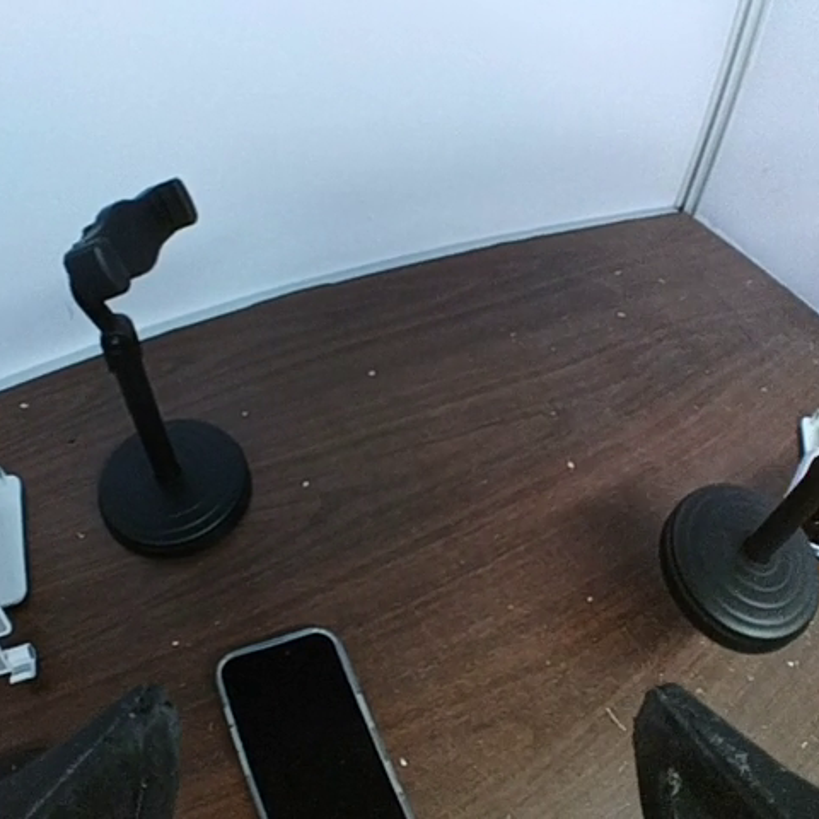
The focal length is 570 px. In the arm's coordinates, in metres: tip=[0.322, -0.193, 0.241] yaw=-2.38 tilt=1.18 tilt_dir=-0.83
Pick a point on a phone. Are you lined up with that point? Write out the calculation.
Phone: at (313, 758)
Going straight down, the gripper lands at: (379, 817)
Gap right in the image ≈ -0.036 m
Gap up in the image ≈ 0.030 m
Image right, in the arm's axes = (cos(yaw), sin(yaw)) = (cos(-2.38), sin(-2.38)) = (-0.724, -0.690)
Image up, in the arm's axes = (-sin(yaw), cos(yaw)) = (0.690, -0.724)
Move = gap right · image right + gap up · image up = -0.036 · (-0.724, -0.690) + 0.030 · (0.690, -0.724) = (0.047, 0.003) m
Target = tip + move = (0.322, -0.193) + (0.047, 0.003) = (0.369, -0.190) m
Distance to move = √(0.047² + 0.003²) = 0.047 m
Lined up (within 0.02 m)? 0.047 ≥ 0.02, so no
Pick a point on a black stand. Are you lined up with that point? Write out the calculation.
Black stand: at (176, 478)
Going straight down, the gripper lands at: (379, 817)
Gap right in the image ≈ -0.146 m
Gap up in the image ≈ 0.203 m
Image right, in the arm's axes = (cos(yaw), sin(yaw)) = (cos(-2.38), sin(-2.38)) = (-0.724, -0.690)
Image up, in the arm's axes = (-sin(yaw), cos(yaw)) = (0.690, -0.724)
Move = gap right · image right + gap up · image up = -0.146 · (-0.724, -0.690) + 0.203 · (0.690, -0.724) = (0.246, -0.046) m
Target = tip + move = (0.322, -0.193) + (0.246, -0.046) = (0.568, -0.239) m
Distance to move = √(0.246² + (-0.046)²) = 0.250 m
Lined up (within 0.02 m)? 0.250 ≥ 0.02, so no
